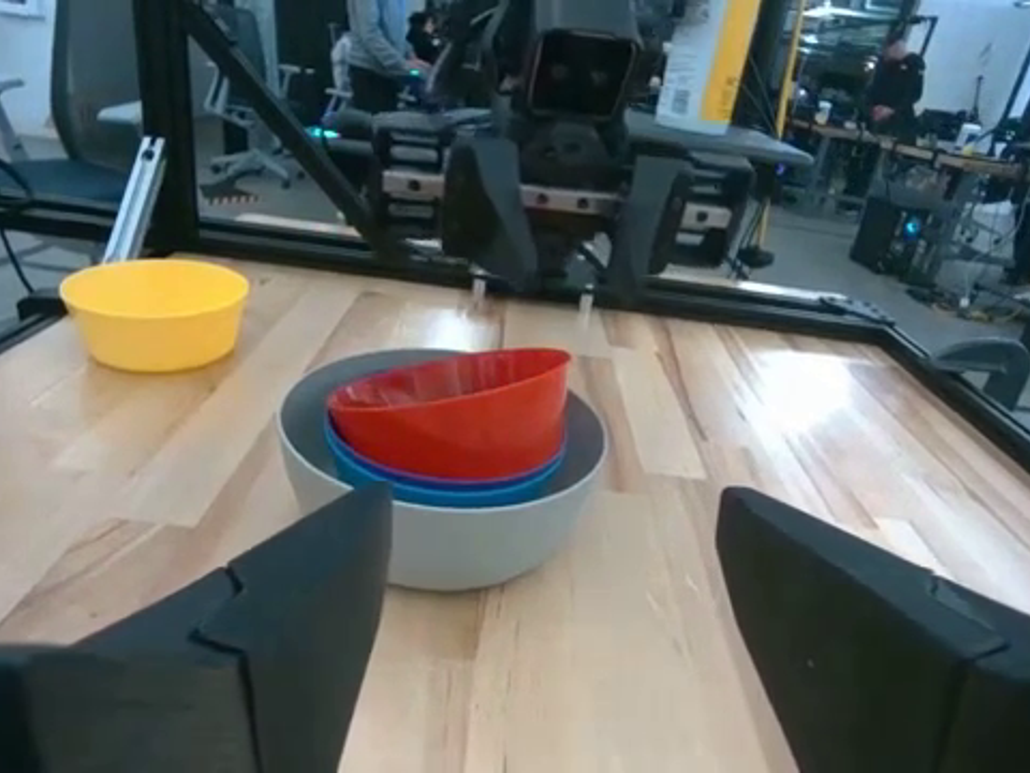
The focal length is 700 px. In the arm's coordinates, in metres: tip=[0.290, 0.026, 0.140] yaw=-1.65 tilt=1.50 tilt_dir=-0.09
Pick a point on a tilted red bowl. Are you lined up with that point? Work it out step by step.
Tilted red bowl: at (449, 409)
Where the gripper would land if it went straight down: below the picture
Offset right in the picture ≈ -0.024 m
Offset up in the picture ≈ 0.160 m
Picture right, in the arm's axes = (cos(yaw), sin(yaw)) = (cos(-1.65), sin(-1.65)) = (-0.079, -0.997)
Picture up, in the arm's axes = (-sin(yaw), cos(yaw)) = (0.997, -0.079)
Move = offset right · picture right + offset up · picture up = -0.024 · (-0.079, -0.997) + 0.160 · (0.997, -0.079) = (0.161, 0.011) m
Goal = tip + move = (0.290, 0.026) + (0.161, 0.011) = (0.451, 0.037) m
Length of the move = √(0.161² + 0.011²) = 0.161 m
Lined up (within 0.02 m)? 0.161 ≥ 0.02, so no
